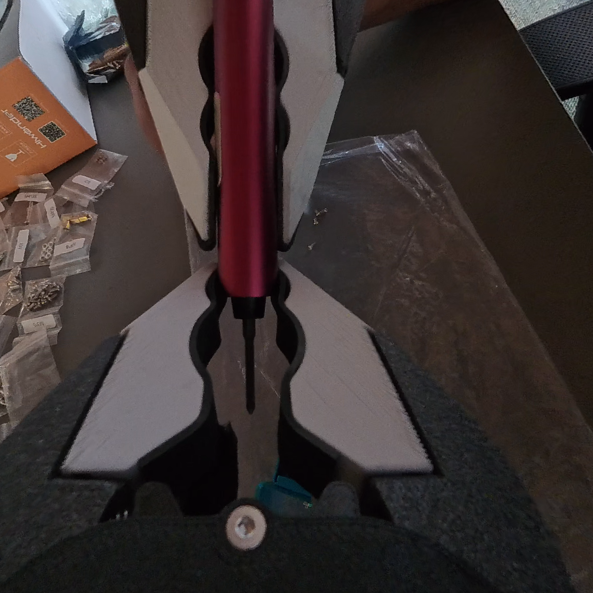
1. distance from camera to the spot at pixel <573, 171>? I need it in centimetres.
22.5
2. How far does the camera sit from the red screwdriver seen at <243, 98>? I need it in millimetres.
106
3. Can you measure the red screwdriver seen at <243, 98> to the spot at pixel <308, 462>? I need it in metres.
0.100
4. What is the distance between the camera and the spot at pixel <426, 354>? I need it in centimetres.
20.0
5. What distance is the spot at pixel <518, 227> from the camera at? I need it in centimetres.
21.8
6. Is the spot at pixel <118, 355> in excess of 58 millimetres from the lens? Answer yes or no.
Yes.
